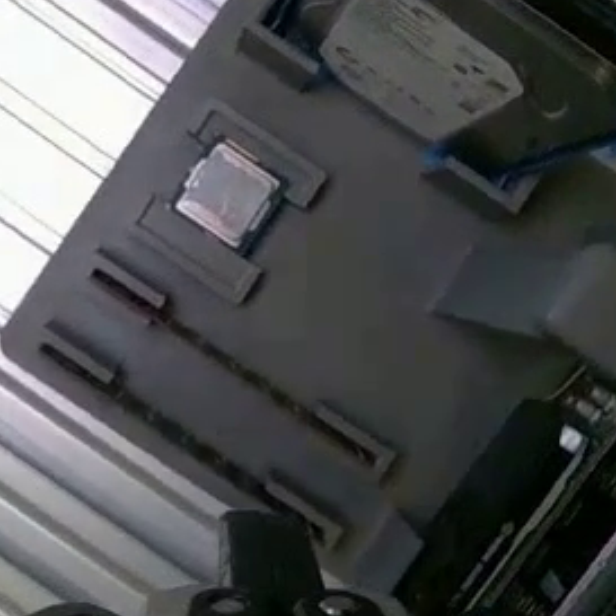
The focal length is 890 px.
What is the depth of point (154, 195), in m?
0.361
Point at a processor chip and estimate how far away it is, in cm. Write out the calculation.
Position in the image: (226, 197)
Endpoints: (191, 169), (265, 218)
Size in the image = sqrt((265 - 191)^2 + (218 - 169)^2) = 89 px
True size: about 3.5 cm
Depth = focal length * true size / size in the image = 890 * 3.5 / 89 = 35.0 cm
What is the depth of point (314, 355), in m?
0.369
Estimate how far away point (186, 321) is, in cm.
36.8
